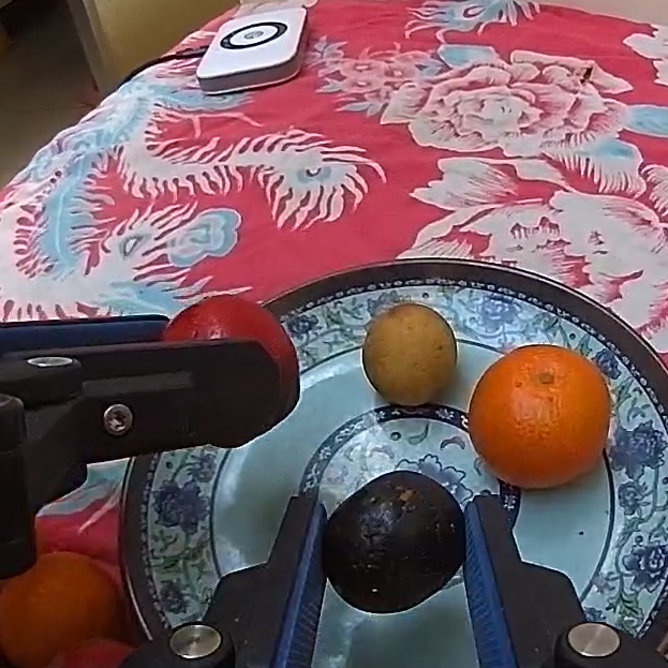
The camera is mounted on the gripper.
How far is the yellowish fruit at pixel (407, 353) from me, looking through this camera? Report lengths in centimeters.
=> about 17.2 cm
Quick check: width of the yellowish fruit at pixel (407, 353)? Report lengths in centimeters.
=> about 2.5 cm
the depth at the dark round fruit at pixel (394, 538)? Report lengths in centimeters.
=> about 11.1 cm
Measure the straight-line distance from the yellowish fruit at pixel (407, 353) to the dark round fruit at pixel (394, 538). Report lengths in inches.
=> about 2.7 in
